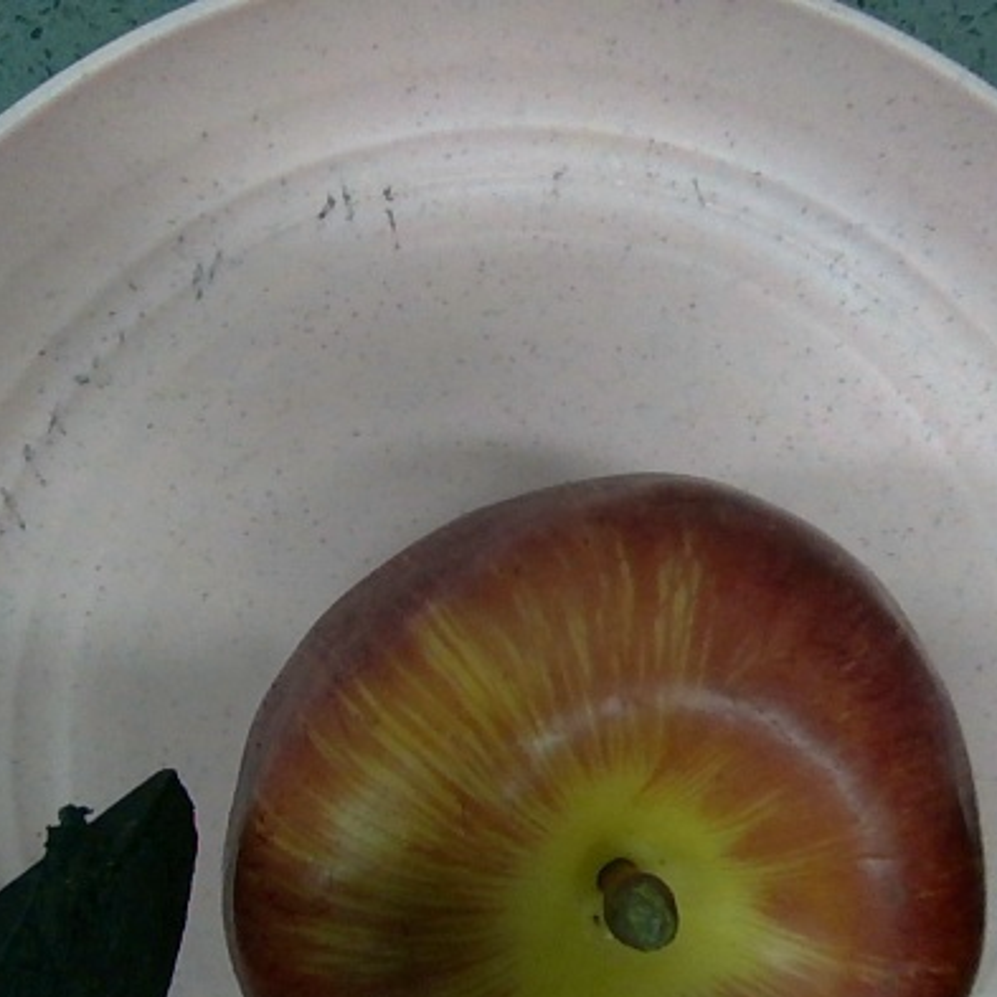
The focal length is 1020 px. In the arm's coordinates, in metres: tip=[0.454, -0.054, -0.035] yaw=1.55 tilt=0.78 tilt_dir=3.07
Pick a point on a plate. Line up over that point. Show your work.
Plate: pixel (462, 280)
Where the gripper would land: (612, 808)
Gap right in the picture: about -0.017 m
Gap up in the picture: about 0.084 m
Picture right, in the arm's axes = (cos(yaw), sin(yaw)) = (cos(1.55), sin(1.55)) = (0.021, 1.000)
Picture up, in the arm's axes = (-sin(yaw), cos(yaw)) = (-1.000, 0.021)
Move = gap right * picture right + gap up * picture up = -0.017 * (0.021, 1.000) + 0.084 * (-1.000, 0.021) = (-0.084, -0.015) m
Goal = tip + move = (0.454, -0.054) + (-0.084, -0.015) = (0.370, -0.069) m
Length of the move = sqrt((-0.084)^2 + (-0.015)^2) = 0.085 m
Lined up already (within 0.02 m)? 0.085 >= 0.02, so no
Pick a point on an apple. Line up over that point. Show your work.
Apple: pixel (605, 863)
Where the gripper would land: (612, 808)
Gap right in the picture: about -0.004 m
Gap up in the picture: about -0.006 m
Picture right, in the arm's axes = (cos(yaw), sin(yaw)) = (cos(1.55), sin(1.55)) = (0.021, 1.000)
Picture up, in the arm's axes = (-sin(yaw), cos(yaw)) = (-1.000, 0.021)
Move = gap right * picture right + gap up * picture up = -0.004 * (0.021, 1.000) + (-0.006) * (-1.000, 0.021) = (0.006, -0.004) m
Goal = tip + move = (0.454, -0.054) + (0.006, -0.004) = (0.460, -0.058) m
Length of the move = sqrt(0.006^2 + (-0.004)^2) = 0.007 m
Lined up already (within 0.02 m)? 0.007 < 0.02, so yes
